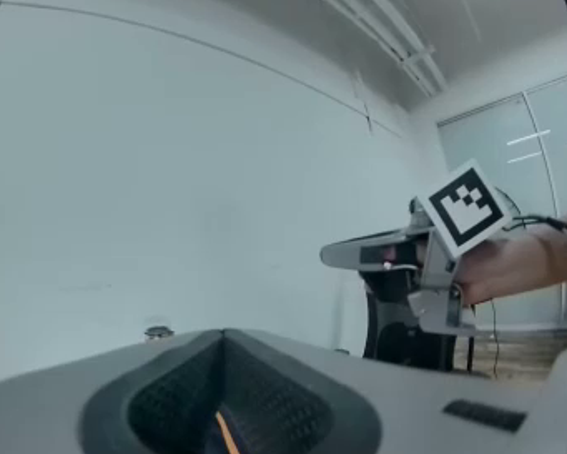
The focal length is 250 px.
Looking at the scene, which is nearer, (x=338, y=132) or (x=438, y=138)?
(x=338, y=132)

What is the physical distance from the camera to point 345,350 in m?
1.410

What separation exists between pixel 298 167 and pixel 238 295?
2.340 ft

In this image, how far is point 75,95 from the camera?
1.912 feet

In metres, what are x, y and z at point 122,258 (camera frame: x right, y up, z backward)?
(-0.495, -0.108, -0.671)

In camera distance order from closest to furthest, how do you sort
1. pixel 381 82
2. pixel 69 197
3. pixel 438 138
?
1. pixel 69 197
2. pixel 381 82
3. pixel 438 138

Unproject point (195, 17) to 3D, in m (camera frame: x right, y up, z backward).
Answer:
(-0.388, 1.061, -0.962)

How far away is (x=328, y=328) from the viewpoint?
1.318 metres

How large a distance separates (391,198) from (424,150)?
138.3 cm

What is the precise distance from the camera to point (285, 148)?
124.1cm

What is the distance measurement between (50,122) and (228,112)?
2.354 ft

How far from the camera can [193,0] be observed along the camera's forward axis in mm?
968

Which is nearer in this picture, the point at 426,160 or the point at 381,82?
the point at 381,82

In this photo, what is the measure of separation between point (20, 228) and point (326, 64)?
82.69 inches

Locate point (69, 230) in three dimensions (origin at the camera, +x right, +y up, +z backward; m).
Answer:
(-0.621, -0.020, -0.563)

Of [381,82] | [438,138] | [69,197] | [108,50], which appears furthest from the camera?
[438,138]

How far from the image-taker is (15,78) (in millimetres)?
432

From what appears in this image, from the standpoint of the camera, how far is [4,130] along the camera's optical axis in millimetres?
421

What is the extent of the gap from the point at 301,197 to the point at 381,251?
103.3 cm

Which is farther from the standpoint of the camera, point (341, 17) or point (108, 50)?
point (341, 17)

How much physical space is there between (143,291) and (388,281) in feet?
2.347

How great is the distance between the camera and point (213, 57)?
1.004m

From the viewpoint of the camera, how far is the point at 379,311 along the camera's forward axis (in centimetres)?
127.5
